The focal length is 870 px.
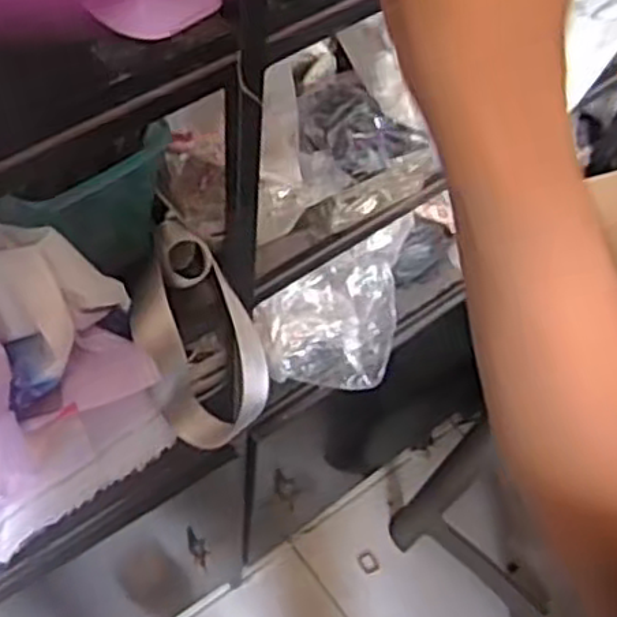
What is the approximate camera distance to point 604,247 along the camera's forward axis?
25.3 centimetres

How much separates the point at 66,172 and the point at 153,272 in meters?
0.112

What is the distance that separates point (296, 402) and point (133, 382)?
36.1 cm

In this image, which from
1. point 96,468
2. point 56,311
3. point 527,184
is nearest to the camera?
point 527,184

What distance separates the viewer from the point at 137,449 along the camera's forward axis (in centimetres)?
73.6

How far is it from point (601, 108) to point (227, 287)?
62.3 cm

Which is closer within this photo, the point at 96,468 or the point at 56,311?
the point at 56,311

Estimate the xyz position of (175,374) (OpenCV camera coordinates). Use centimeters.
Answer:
(-11.0, 5.4, 70.6)

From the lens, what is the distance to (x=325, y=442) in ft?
5.164

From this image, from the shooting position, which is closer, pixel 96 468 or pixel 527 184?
pixel 527 184

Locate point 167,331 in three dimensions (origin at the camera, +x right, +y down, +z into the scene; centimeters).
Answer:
(-11.4, 1.8, 69.1)

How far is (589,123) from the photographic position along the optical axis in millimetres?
1136

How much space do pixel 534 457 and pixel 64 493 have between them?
51.4cm

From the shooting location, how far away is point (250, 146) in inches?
23.48

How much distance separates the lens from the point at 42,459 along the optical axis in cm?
68.5

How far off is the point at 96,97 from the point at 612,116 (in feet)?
2.581

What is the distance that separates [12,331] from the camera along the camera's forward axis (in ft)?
2.096

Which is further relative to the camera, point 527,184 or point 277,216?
point 277,216

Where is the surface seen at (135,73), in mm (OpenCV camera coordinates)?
(-100, -134, 495)

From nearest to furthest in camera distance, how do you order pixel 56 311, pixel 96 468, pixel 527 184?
pixel 527 184 → pixel 56 311 → pixel 96 468

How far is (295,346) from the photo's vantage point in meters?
0.950

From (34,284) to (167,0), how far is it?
0.222 m

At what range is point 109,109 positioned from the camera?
0.498 m
